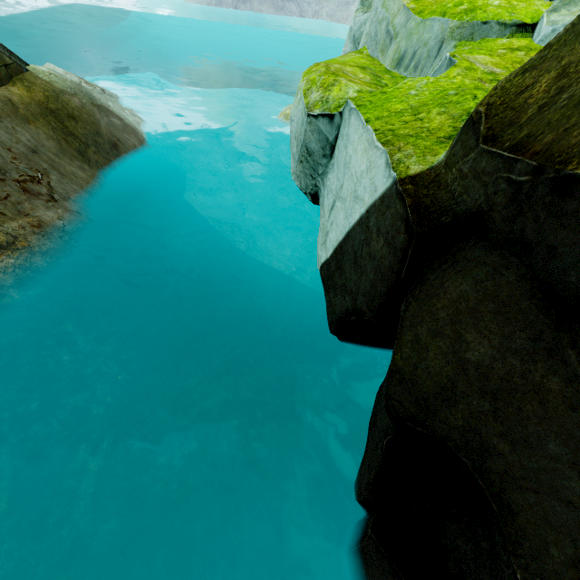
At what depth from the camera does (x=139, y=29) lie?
33.3 meters

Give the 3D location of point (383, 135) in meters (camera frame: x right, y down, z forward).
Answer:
(0.75, -1.24, 2.32)

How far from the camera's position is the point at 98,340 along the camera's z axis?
3934mm

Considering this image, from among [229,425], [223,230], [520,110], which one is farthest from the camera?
[223,230]

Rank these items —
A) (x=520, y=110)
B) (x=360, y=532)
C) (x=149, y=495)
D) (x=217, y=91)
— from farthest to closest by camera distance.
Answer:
(x=217, y=91), (x=149, y=495), (x=360, y=532), (x=520, y=110)

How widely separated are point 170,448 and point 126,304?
7.23 ft

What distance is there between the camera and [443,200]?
172 cm

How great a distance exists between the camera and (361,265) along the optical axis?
2.56 meters

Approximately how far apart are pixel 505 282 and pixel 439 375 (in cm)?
58

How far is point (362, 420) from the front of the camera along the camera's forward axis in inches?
149

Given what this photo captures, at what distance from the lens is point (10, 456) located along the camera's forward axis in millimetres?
2971

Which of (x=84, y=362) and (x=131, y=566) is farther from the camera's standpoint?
(x=84, y=362)

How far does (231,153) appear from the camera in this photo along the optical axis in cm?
873

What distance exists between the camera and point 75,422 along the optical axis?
326 cm

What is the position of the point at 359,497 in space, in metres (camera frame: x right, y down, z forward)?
(0.63, 1.89, 2.64)

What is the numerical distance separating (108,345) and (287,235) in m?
3.91

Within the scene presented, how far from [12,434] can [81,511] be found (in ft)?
3.73

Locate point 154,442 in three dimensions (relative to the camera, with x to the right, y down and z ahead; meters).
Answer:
(-1.57, 1.76, 3.35)

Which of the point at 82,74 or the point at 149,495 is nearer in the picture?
the point at 149,495

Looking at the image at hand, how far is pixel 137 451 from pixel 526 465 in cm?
358

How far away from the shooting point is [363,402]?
395cm

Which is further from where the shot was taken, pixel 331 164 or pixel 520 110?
pixel 331 164

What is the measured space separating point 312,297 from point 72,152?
543cm
